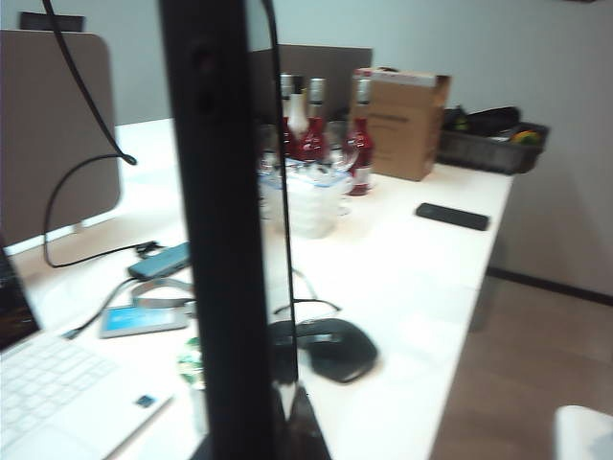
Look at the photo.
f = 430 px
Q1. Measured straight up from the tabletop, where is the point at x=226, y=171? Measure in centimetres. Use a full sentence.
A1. Relative to the tabletop, the height of the point at x=226, y=171 is 34.2 centimeters.

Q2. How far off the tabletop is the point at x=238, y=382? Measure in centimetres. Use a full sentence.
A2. Relative to the tabletop, the height of the point at x=238, y=382 is 30.7 centimeters.

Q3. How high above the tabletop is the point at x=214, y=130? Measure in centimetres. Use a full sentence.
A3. Relative to the tabletop, the height of the point at x=214, y=130 is 34.8 centimeters.

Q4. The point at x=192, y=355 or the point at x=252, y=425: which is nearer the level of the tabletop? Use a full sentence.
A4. The one that's lower is the point at x=192, y=355.

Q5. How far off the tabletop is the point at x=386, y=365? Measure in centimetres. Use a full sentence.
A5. Measured up from the tabletop, the point at x=386, y=365 is at 0.0 centimeters.

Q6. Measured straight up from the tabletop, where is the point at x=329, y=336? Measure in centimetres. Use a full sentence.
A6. Relative to the tabletop, the height of the point at x=329, y=336 is 4.2 centimeters.

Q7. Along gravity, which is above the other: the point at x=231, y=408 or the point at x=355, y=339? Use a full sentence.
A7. The one that's higher is the point at x=231, y=408.

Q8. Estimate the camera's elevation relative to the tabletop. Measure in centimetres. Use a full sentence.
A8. The lens's height over the tabletop is 36.1 centimeters.

